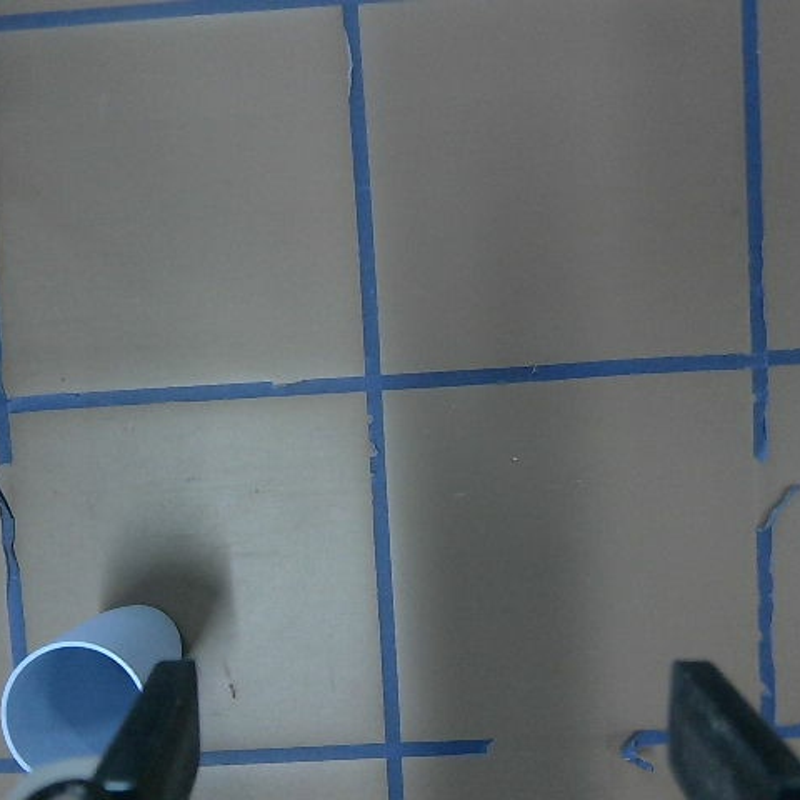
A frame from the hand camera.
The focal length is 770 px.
the cup at pixel [69, 695] sideways correction ... 19.1 cm left
end effector to the cup at pixel [69, 695] axial ... 27.9 cm
